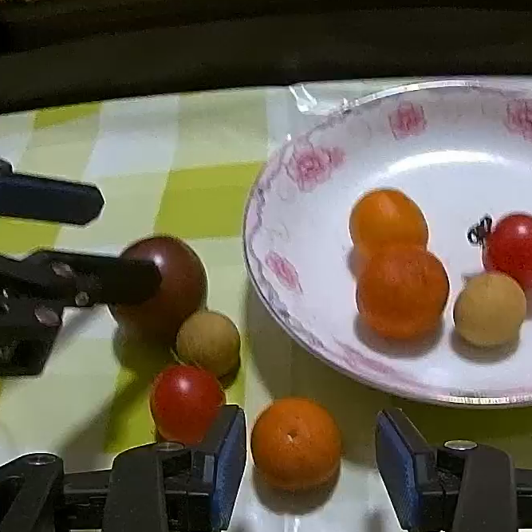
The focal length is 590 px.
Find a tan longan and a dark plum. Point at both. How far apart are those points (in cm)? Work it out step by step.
Tan longan: at (490, 310), depth ≈ 20.2 cm
Dark plum: at (169, 286), depth ≈ 22.3 cm
Difference across the image ≈ 11.8 cm
Depth difference = 22.3 - 20.2 = 2.1 cm
Straight-line distance = sqrt(difference across the image^2 + depth difference^2) = sqrt(11.8^2 + 2.1^2) = 12.0 cm
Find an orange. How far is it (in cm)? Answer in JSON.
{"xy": [297, 443], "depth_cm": 18.3}
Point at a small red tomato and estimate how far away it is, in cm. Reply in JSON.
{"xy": [187, 402], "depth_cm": 19.9}
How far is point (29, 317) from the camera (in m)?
0.147
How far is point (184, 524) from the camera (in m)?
0.095
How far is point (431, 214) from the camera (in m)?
0.265
